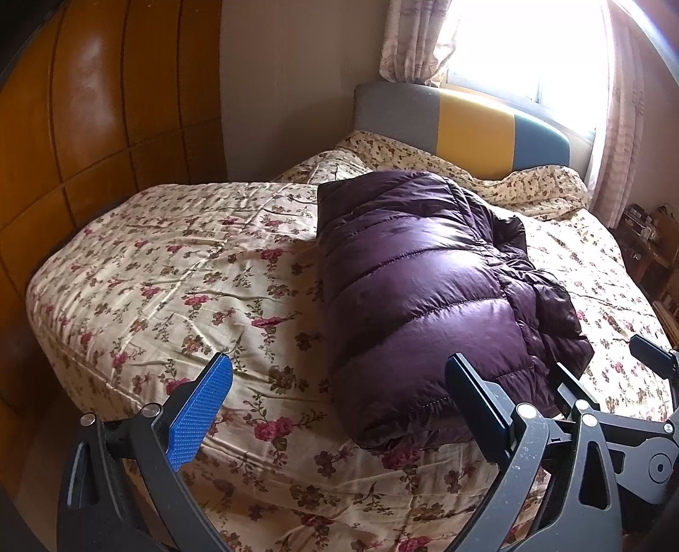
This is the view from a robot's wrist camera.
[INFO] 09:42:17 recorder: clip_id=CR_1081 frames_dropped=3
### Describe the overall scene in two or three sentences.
A shiny, dark purple quilted jacket lies on a bed covered with a cream, flower-patterned spread. Behind it are a grey, yellow and blue headboard and a bright window with curtains, with brown panelling on the left. Black gripper fingers reach in from the bottom and right of the view.

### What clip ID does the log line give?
CR_1081

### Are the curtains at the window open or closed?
Open

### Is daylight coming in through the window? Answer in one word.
Yes

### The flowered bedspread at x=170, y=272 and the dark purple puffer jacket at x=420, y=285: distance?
34.6 cm

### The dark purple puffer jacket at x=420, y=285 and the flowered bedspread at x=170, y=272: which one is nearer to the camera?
the dark purple puffer jacket

